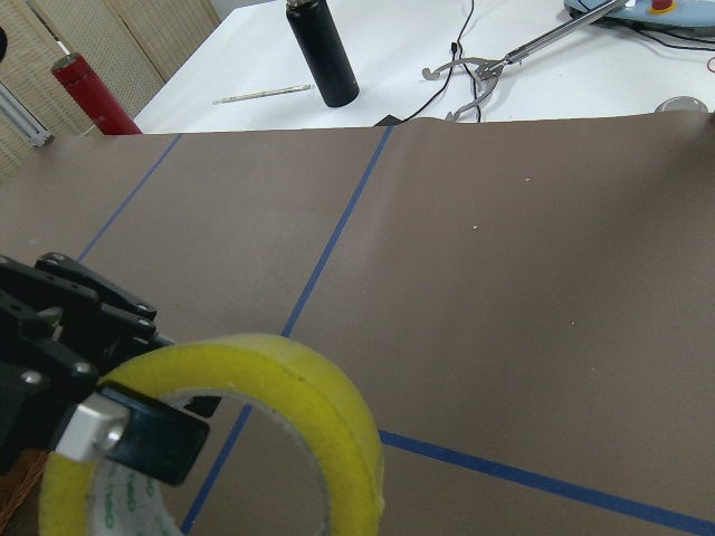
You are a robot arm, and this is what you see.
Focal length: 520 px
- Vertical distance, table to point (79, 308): 11.1 inches
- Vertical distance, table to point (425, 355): 0.0 inches
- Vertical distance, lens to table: 15.8 inches
